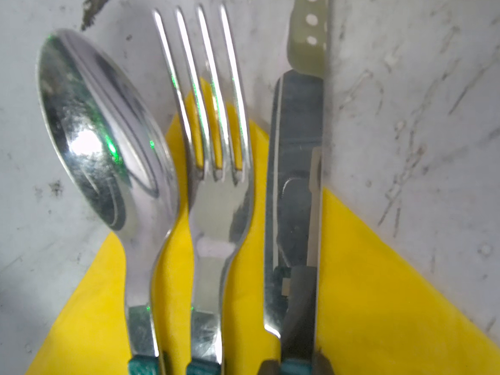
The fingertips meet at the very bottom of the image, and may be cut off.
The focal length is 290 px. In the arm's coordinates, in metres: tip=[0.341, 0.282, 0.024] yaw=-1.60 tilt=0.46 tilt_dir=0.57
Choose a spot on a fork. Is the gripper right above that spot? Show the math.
Fork: pixel (221, 185)
Going straight down, the gripper lands at: (289, 373)
Gap right in the picture ≈ -0.024 m
Gap up in the picture ≈ 0.056 m
Picture right, in the arm's axes = (cos(yaw), sin(yaw)) = (cos(-1.60), sin(-1.60)) = (-0.029, -1.000)
Picture up, in the arm's axes = (-sin(yaw), cos(yaw)) = (1.000, -0.029)
Move = gap right × picture right + gap up × picture up = -0.024 × (-0.029, -1.000) + 0.056 × (1.000, -0.029) = (0.057, 0.022) m
New position = tip + move = (0.341, 0.282) + (0.057, 0.022) = (0.398, 0.304) m
Length of the move = √(0.057² + 0.022²) = 0.061 m
Lined up (within 0.02 m)? 0.061 ≥ 0.02, so no
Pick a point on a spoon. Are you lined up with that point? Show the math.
Spoon: pixel (105, 133)
Going straight down, the gripper lands at: (289, 373)
Gap right in the picture ≈ -0.049 m
Gap up in the picture ≈ 0.071 m
Picture right, in the arm's axes = (cos(yaw), sin(yaw)) = (cos(-1.60), sin(-1.60)) = (-0.029, -1.000)
Picture up, in the arm's axes = (-sin(yaw), cos(yaw)) = (1.000, -0.029)
Move = gap right × picture right + gap up × picture up = -0.049 × (-0.029, -1.000) + 0.071 × (1.000, -0.029) = (0.072, 0.047) m
New position = tip + move = (0.341, 0.282) + (0.072, 0.047) = (0.413, 0.329) m
Length of the move = √(0.072² + 0.047²) = 0.086 m
Lined up (within 0.02 m)? 0.086 ≥ 0.02, so no
